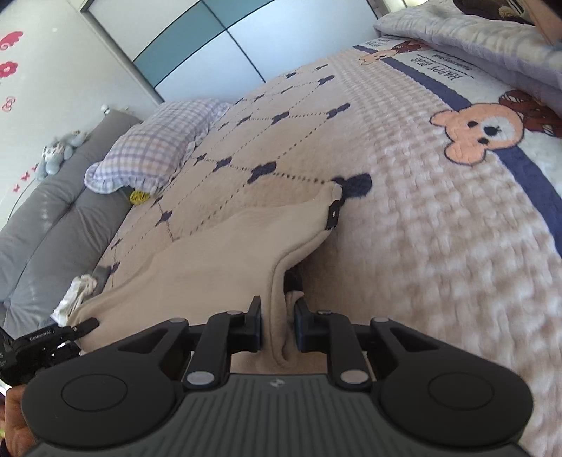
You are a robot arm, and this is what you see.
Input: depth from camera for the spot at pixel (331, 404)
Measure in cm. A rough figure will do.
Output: Approximately 5 cm.
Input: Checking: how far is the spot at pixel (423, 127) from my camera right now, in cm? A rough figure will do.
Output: 27 cm, roughly.
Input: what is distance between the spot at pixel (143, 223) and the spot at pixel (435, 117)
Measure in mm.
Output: 750 mm or so.
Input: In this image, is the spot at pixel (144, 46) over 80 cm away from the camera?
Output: Yes.
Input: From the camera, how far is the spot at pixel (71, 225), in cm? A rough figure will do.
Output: It's about 73 cm away.
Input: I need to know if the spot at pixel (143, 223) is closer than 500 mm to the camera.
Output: No.
